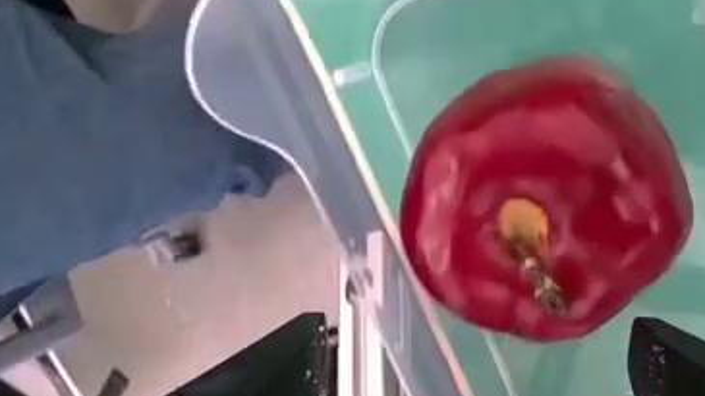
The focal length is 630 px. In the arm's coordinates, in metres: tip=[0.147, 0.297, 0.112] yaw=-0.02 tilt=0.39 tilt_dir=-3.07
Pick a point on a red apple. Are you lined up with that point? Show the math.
Red apple: at (547, 199)
Going straight down, the gripper lands at: (520, 289)
Offset right in the picture: about 0.004 m
Offset up in the picture: about 0.019 m
Picture right, in the arm's axes = (cos(yaw), sin(yaw)) = (cos(-0.02), sin(-0.02)) = (1.000, -0.020)
Picture up, in the arm's axes = (-sin(yaw), cos(yaw)) = (0.020, 1.000)
Move = offset right * picture right + offset up * picture up = 0.004 * (1.000, -0.020) + 0.019 * (0.020, 1.000) = (0.004, 0.019) m
Goal = tip + move = (0.147, 0.297) + (0.004, 0.019) = (0.151, 0.316) m
Distance to move = sqrt(0.004^2 + 0.019^2) = 0.019 m
Lined up (within 0.02 m)? 0.019 < 0.02, so yes
